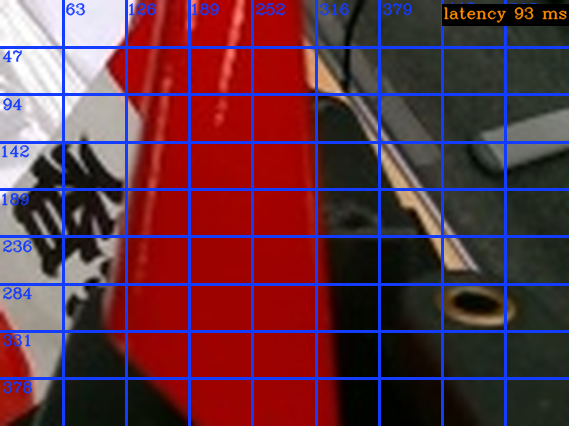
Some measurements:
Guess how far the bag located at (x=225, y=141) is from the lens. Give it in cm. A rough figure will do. 7 centimetres
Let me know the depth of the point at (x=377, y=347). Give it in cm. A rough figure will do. 8 centimetres
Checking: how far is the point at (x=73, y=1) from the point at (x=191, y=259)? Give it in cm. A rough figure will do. 37 centimetres
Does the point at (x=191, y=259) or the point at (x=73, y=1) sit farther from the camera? the point at (x=73, y=1)
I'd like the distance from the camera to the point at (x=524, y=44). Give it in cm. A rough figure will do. 176 centimetres
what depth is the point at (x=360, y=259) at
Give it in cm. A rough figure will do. 8 centimetres
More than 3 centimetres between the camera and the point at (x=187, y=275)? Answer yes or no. yes
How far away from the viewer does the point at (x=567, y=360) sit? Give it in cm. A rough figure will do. 7 centimetres
